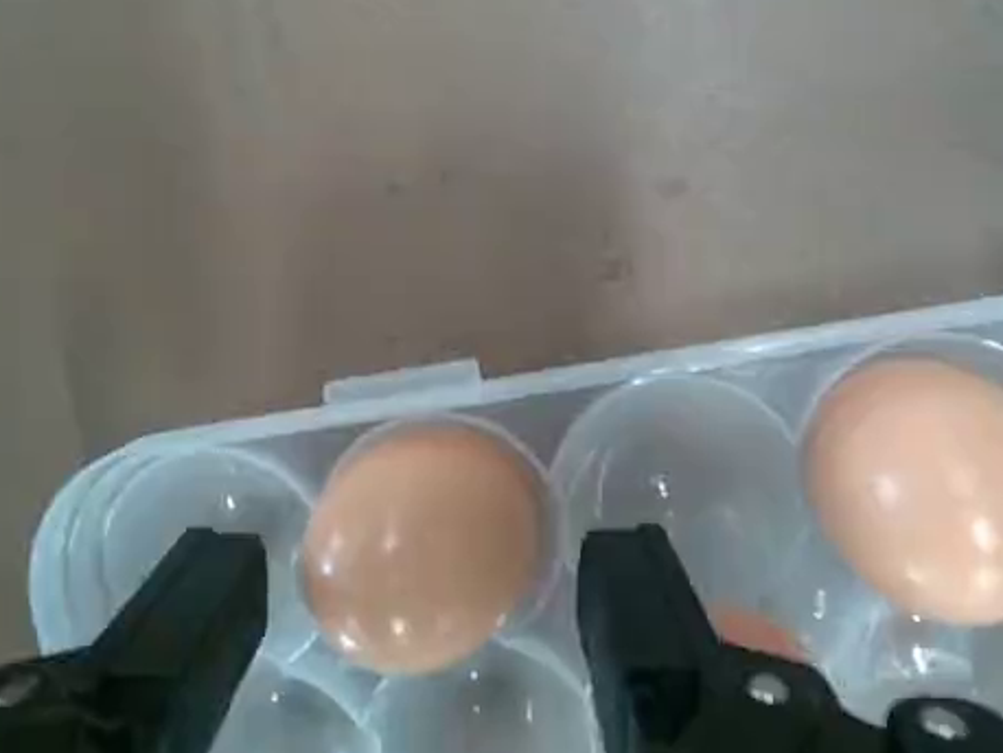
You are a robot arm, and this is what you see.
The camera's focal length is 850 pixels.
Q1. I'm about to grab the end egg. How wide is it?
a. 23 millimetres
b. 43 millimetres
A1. b.

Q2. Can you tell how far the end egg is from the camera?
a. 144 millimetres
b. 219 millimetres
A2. a.

